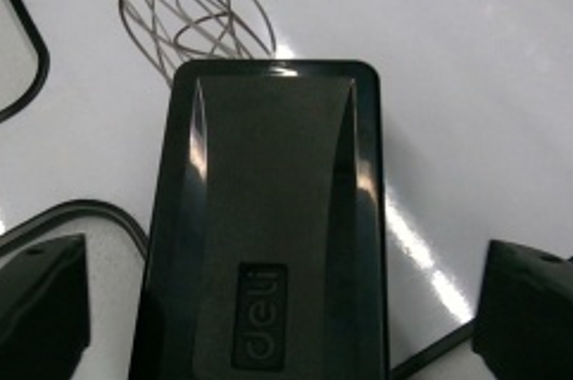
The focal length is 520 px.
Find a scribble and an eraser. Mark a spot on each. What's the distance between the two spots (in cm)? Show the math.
Scribble: pixel (191, 1), depth ≈ 17.0 cm
Eraser: pixel (262, 298), depth ≈ 8.6 cm
Gap across the image ≈ 8.8 cm
Depth gap = 17.0 - 8.6 = 8.4 cm
Distance = sqrt(gap across the image^2 + depth gap^2) = sqrt(8.8^2 + 8.4^2) = 12.2 cm
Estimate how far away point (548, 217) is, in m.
0.132
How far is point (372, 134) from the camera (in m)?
0.096
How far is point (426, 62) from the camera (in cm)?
15.3
